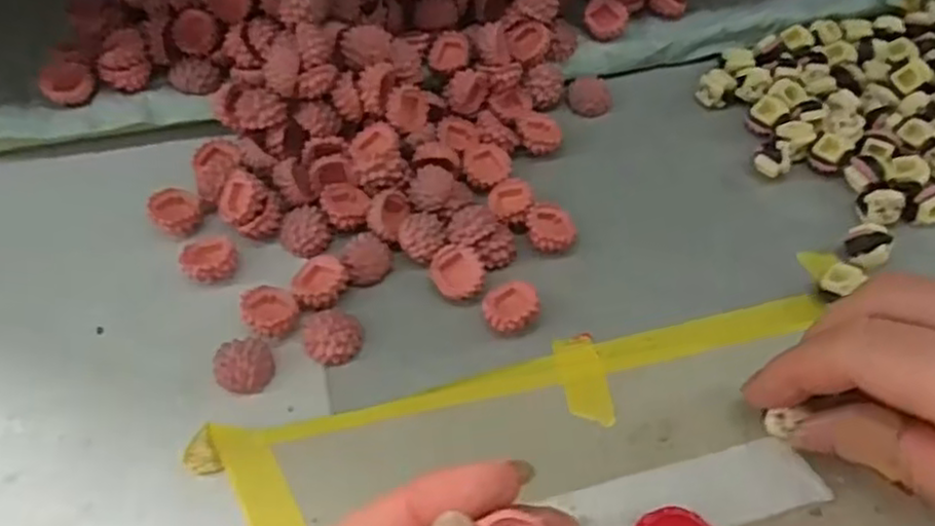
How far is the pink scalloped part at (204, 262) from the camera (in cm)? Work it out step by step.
Endpoints: (178, 260), (238, 260)
Physical size ~ 2.2 cm
Apparent size = 238 - 178 = 60 px
Focal length ~ 730 px
Depth = focal length * physical size / apparent size = 730 * 2.2 / 60 = 26.8 cm
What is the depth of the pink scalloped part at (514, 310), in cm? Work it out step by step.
Endpoints: (481, 307), (540, 307)
Physical size ~ 2.1 cm
Apparent size = 540 - 481 = 59 px
Depth = focal length * physical size / apparent size = 730 * 2.1 / 59 = 26.0 cm
